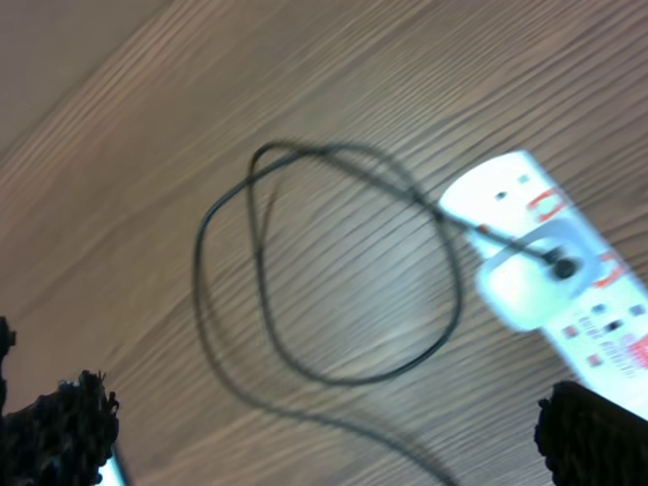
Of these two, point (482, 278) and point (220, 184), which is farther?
point (220, 184)

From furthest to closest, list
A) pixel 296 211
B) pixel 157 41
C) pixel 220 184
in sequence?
pixel 157 41, pixel 220 184, pixel 296 211

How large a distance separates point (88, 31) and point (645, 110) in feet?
1.538

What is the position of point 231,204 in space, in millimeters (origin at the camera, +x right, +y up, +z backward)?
(-82, 34, -394)

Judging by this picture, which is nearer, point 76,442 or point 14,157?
point 76,442

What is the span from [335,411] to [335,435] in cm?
2.0

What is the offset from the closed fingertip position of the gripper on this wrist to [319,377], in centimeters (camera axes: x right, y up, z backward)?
(-0.7, -7.6, -26.6)

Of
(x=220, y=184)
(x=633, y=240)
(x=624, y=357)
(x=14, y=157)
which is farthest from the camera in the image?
(x=14, y=157)

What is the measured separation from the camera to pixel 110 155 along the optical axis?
443mm

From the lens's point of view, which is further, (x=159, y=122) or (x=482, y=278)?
(x=159, y=122)

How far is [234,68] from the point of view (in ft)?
1.306

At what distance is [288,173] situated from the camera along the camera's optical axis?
0.376 metres

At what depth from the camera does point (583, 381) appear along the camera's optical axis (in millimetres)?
278

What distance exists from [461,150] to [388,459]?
0.246 m

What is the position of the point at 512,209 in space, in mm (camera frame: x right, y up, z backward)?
(127, 22, -291)

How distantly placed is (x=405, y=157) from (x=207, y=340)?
236mm

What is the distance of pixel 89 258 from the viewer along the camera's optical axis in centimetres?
44.7

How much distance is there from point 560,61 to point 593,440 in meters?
0.308

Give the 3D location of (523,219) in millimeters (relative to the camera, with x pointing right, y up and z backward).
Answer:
(134, 16, -289)

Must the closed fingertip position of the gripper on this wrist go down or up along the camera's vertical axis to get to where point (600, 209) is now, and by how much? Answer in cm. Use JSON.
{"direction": "up", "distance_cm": 5.7}

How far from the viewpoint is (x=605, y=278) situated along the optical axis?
27.3 cm

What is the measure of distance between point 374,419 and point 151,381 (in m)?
0.215

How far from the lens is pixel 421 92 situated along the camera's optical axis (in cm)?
34.0

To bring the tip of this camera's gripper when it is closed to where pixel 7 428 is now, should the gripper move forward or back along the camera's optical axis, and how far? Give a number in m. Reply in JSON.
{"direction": "back", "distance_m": 0.026}

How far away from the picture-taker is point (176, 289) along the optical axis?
1.348 ft

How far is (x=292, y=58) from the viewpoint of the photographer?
0.379 metres

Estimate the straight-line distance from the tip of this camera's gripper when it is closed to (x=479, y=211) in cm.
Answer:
23.6
